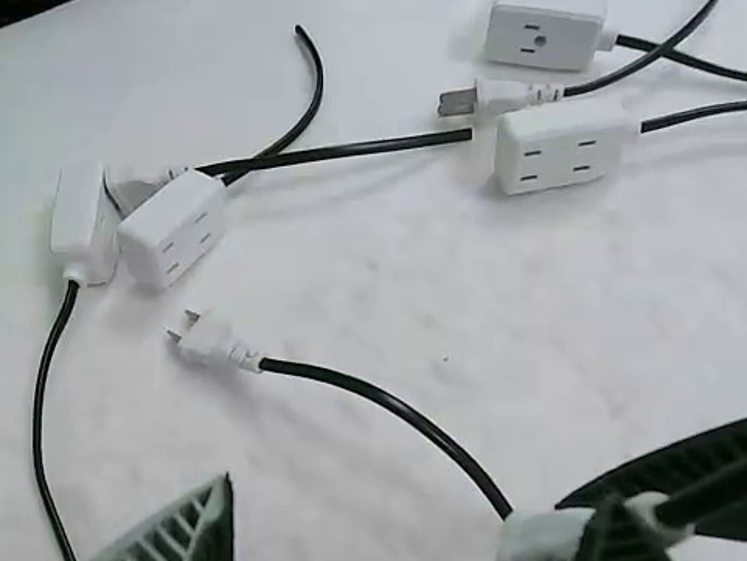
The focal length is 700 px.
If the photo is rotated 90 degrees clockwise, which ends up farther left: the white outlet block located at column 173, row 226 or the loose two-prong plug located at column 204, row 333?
the loose two-prong plug
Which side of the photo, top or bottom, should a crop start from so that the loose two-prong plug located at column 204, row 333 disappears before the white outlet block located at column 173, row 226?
bottom
